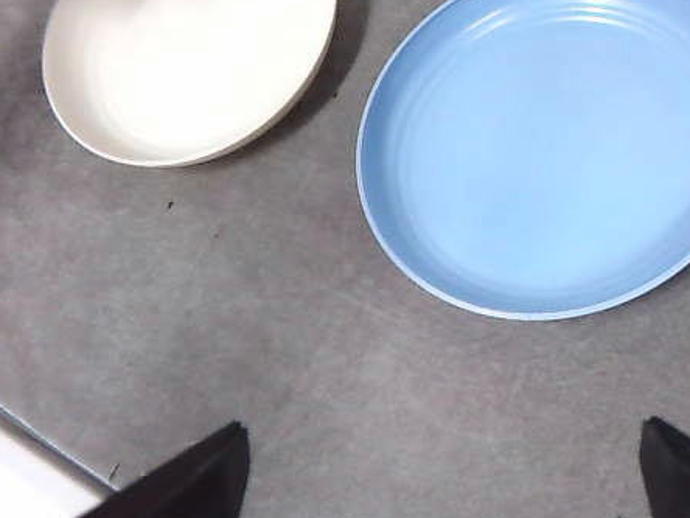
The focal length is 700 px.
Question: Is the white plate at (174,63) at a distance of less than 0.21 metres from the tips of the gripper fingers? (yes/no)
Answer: No

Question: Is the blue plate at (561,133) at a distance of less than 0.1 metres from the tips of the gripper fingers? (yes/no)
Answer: No

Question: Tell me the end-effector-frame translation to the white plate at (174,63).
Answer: Left 0.175 metres, up 0.035 metres and forward 0.371 metres

